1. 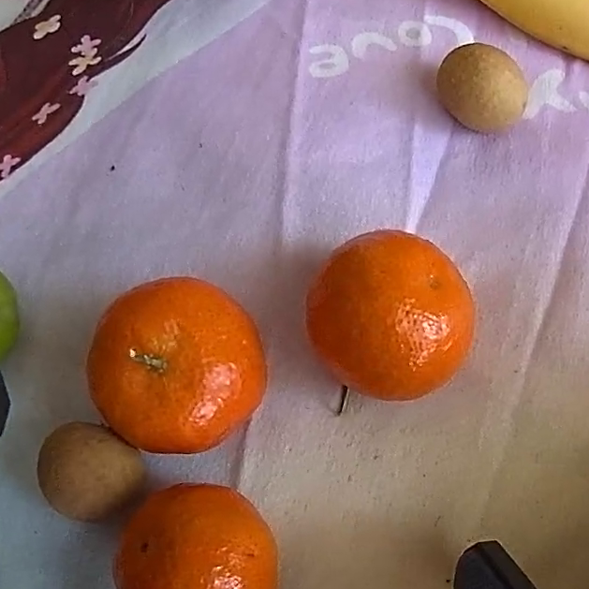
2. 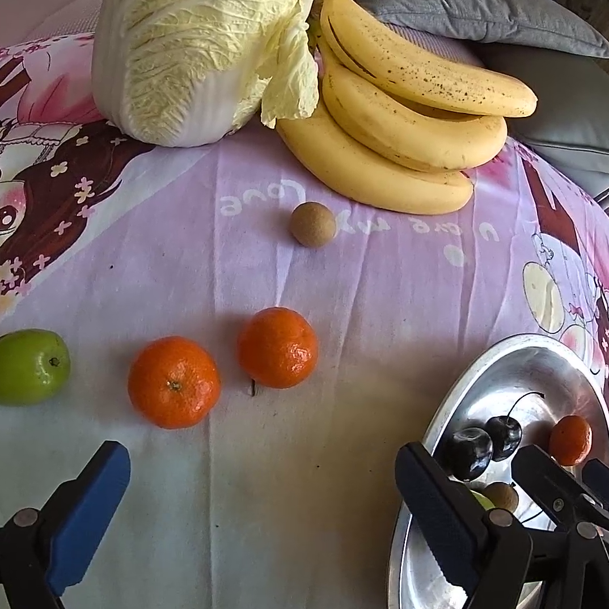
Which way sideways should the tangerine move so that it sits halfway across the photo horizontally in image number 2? right
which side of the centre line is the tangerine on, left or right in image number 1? left
